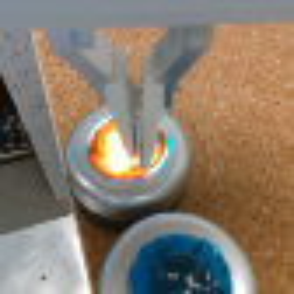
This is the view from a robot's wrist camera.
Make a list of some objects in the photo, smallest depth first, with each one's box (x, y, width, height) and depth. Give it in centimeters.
1. silver blue round container: [98, 214, 158, 80]; 15.7 cm
2. silver metal canister: [66, 108, 123, 112]; 18.6 cm

